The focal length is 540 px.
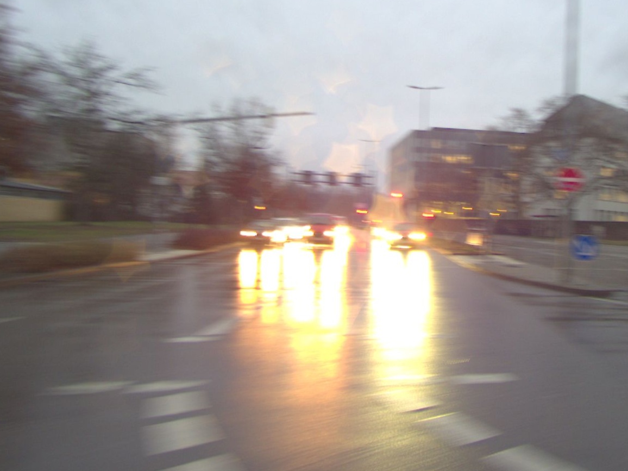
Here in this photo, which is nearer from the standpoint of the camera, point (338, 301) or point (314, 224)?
point (338, 301)

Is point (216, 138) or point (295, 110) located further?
point (216, 138)

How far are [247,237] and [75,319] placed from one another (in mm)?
21439

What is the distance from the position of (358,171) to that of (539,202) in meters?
26.5

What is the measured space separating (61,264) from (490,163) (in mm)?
15198

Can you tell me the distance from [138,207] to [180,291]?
2613 inches

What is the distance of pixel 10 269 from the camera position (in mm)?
14035

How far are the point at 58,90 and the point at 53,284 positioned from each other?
1331 centimetres

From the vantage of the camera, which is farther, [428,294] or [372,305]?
[428,294]

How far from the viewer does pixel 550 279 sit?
12.5 meters

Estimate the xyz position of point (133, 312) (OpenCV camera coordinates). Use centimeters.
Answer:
(-289, 119, 907)

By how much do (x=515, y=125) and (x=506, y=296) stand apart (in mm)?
70677

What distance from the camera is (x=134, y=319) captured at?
27.5ft

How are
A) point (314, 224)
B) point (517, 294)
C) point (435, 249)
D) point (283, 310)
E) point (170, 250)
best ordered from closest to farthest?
point (283, 310), point (517, 294), point (170, 250), point (435, 249), point (314, 224)

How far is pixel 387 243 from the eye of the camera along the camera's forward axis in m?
32.2

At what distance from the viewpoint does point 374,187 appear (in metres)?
70.1

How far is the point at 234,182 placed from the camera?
1369 inches

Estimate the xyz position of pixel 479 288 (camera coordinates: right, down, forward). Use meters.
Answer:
(3.71, 1.15, 11.77)

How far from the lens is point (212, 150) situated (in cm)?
7513

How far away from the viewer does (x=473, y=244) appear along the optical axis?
97.4 feet

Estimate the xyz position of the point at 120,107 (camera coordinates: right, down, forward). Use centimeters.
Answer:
(-1242, -798, 3610)

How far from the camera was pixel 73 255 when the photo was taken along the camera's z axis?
1606cm

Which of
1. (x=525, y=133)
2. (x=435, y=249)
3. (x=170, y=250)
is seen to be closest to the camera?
(x=170, y=250)
